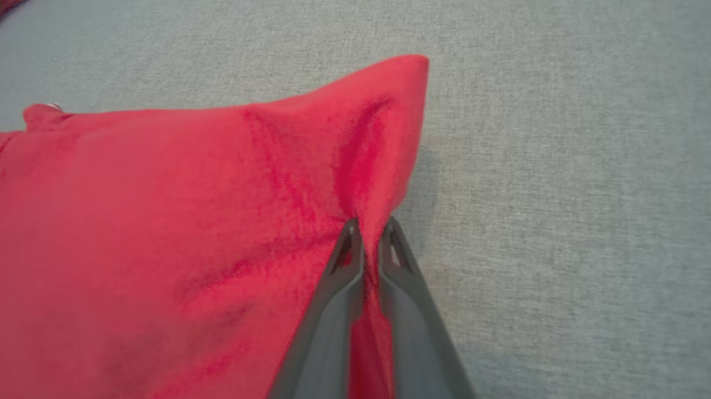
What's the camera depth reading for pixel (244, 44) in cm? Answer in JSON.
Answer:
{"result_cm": 20.9}
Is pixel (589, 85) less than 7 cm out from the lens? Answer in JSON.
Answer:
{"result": false}
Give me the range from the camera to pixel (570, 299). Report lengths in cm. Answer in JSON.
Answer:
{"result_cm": 11.8}
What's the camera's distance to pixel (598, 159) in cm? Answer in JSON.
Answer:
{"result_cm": 13.5}
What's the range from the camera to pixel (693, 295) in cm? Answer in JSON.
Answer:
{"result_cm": 11.0}
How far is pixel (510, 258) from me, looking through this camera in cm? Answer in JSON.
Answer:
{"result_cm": 12.7}
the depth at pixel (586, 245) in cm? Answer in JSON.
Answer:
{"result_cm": 12.3}
